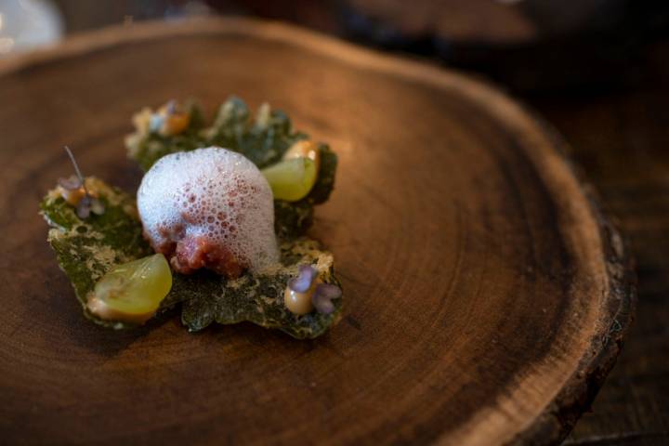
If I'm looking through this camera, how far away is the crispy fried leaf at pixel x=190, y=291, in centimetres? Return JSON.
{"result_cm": 26.9}
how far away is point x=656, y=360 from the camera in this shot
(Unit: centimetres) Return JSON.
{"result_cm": 34.5}
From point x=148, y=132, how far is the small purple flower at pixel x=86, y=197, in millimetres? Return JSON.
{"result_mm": 42}
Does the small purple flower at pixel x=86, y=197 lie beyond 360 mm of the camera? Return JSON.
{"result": false}
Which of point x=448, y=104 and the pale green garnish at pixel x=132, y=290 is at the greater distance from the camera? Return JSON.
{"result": "point x=448, y=104"}
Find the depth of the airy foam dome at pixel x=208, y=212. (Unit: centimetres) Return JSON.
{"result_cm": 27.2}
